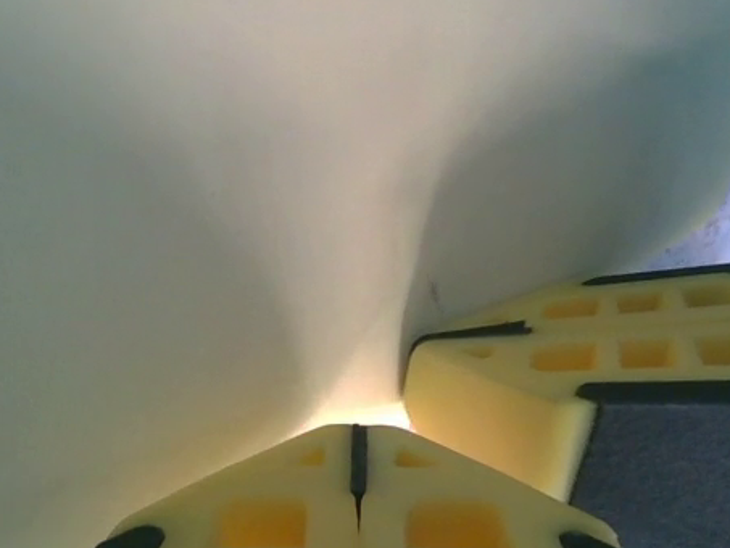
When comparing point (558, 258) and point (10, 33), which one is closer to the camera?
point (10, 33)

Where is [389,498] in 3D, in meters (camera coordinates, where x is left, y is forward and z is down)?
(-0.003, 0.071, 0.025)

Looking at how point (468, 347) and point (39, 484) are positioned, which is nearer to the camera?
point (39, 484)

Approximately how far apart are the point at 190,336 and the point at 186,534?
36 mm

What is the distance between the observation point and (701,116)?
159mm

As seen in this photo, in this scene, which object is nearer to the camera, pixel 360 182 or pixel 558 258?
pixel 360 182

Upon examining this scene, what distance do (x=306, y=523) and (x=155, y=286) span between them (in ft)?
0.13

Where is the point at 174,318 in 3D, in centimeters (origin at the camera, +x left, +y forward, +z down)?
(2.8, 9.3, 0.7)

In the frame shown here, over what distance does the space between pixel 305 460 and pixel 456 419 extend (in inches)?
1.33

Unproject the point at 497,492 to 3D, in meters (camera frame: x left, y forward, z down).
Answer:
(-0.015, 0.073, 0.025)

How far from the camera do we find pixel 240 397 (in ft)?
0.34

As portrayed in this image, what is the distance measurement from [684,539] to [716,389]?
2.1cm

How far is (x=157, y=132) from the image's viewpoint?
0.08 meters

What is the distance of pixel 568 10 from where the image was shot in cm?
12.0

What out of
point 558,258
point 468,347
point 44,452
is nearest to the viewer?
point 44,452

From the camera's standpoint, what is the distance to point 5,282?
7.8 cm

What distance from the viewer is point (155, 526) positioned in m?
0.07

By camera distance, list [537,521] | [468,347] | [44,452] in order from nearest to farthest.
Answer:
[537,521], [44,452], [468,347]

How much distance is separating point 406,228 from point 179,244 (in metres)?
0.04

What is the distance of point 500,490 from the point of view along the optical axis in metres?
0.07

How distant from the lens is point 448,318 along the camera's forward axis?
12.7 cm

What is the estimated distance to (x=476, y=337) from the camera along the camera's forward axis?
116mm
